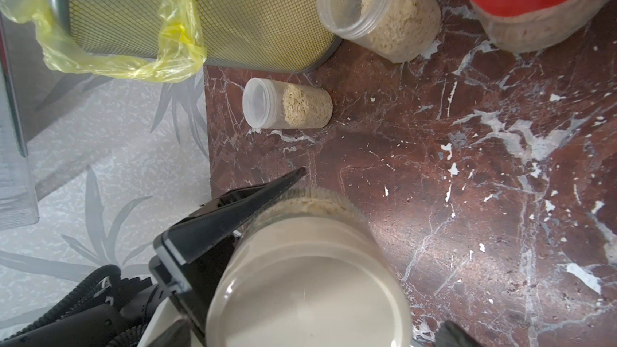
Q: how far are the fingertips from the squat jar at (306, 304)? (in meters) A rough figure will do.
~0.01 meters
